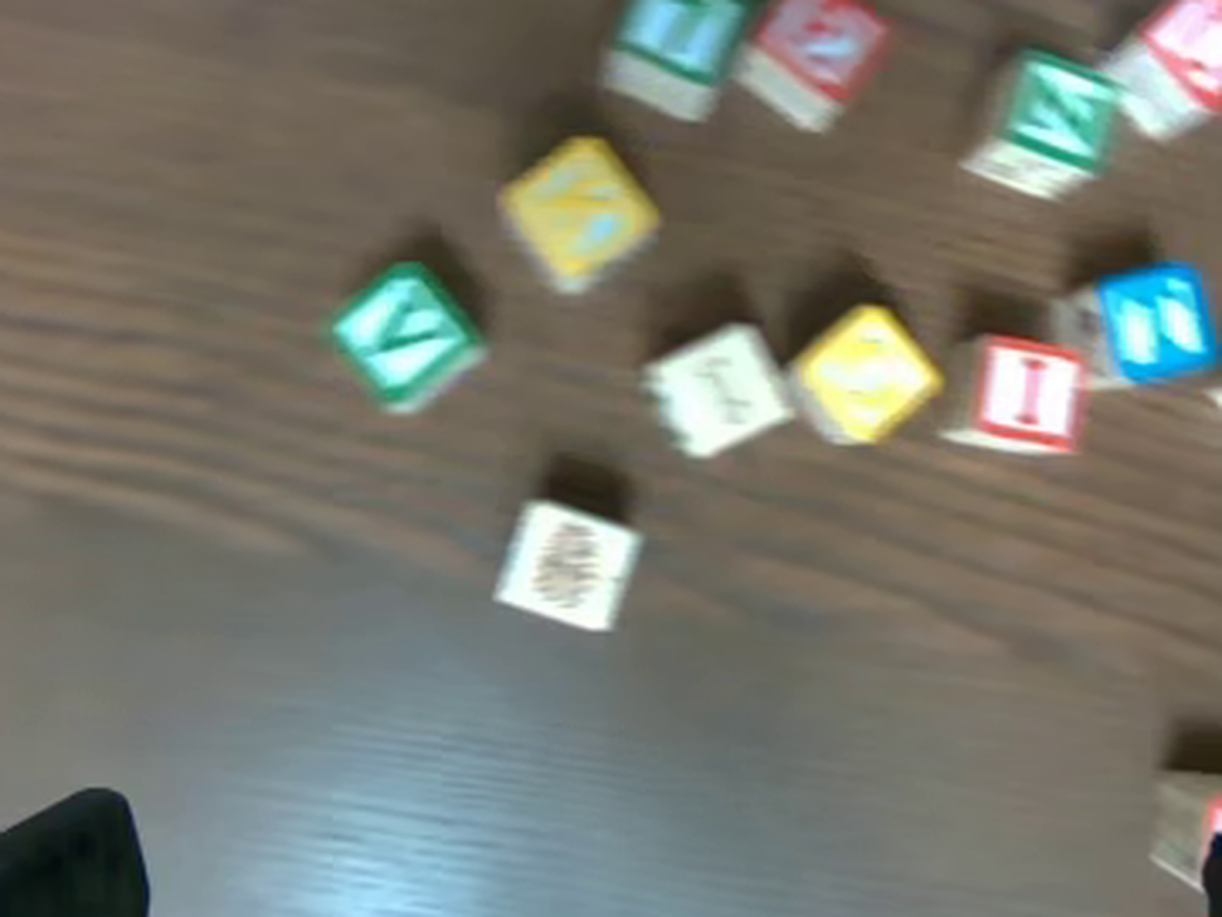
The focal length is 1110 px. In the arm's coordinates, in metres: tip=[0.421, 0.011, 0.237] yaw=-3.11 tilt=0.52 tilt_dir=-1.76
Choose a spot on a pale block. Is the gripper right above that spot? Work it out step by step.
Pale block: at (571, 551)
Spot straight below the gripper: (565, 623)
Gap right in the picture ≈ 0.002 m
Gap up in the picture ≈ 0.020 m
Picture right, in the arm's axes = (cos(yaw), sin(yaw)) = (cos(-3.11), sin(-3.11)) = (-1.000, -0.032)
Picture up, in the arm's axes = (-sin(yaw), cos(yaw)) = (0.032, -1.000)
Move = gap right × picture right + gap up × picture up = 0.002 × (-1.000, -0.032) + 0.020 × (0.032, -1.000) = (-0.001, -0.020) m
Goal = tip + move = (0.421, 0.011) + (-0.001, -0.020) = (0.420, -0.009) m
Distance to move = √((-0.001)² + (-0.020)²) = 0.02002 m
Lined up (within 0.02 m)? 0.02002 ≥ 0.02, so no
